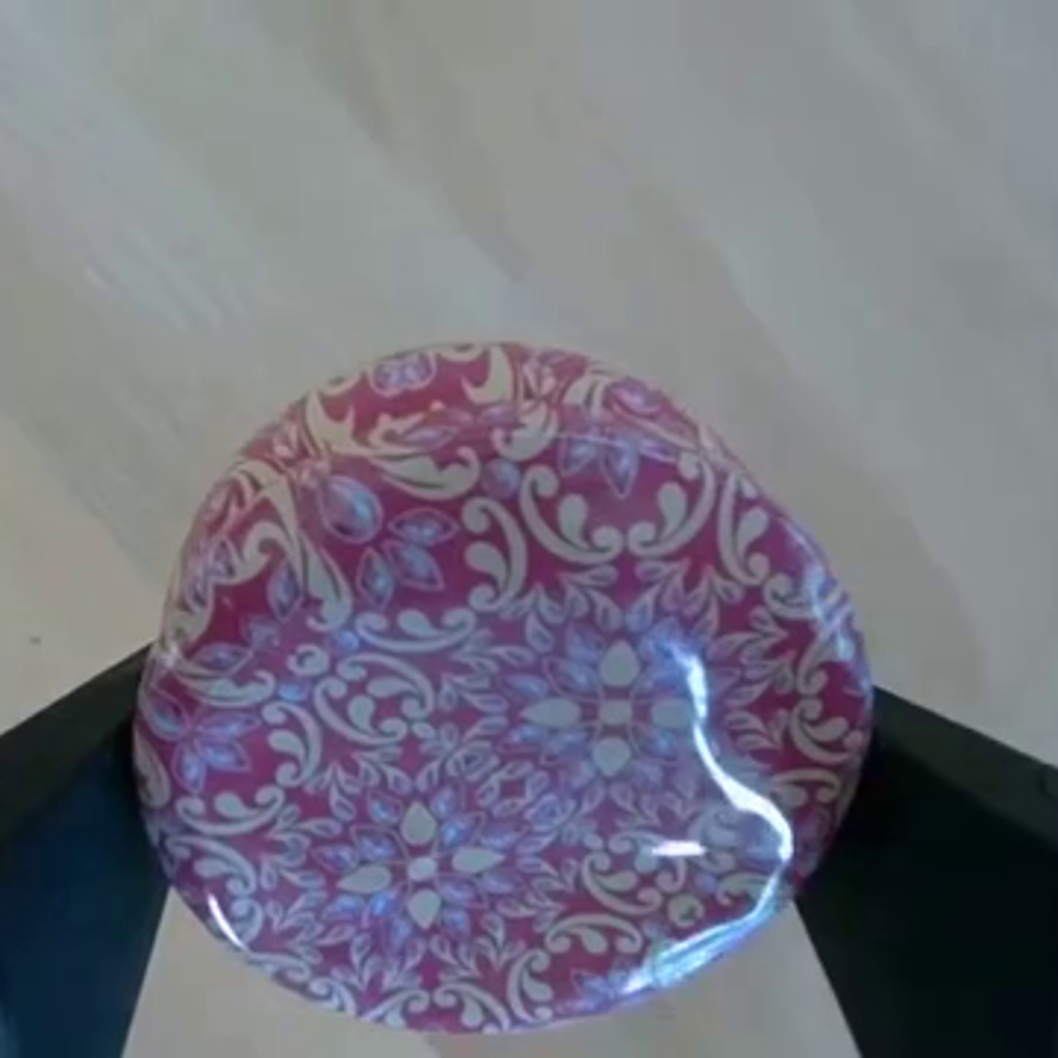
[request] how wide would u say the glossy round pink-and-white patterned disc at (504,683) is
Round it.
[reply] 6cm.
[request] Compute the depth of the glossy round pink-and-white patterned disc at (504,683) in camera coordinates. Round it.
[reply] 8cm.
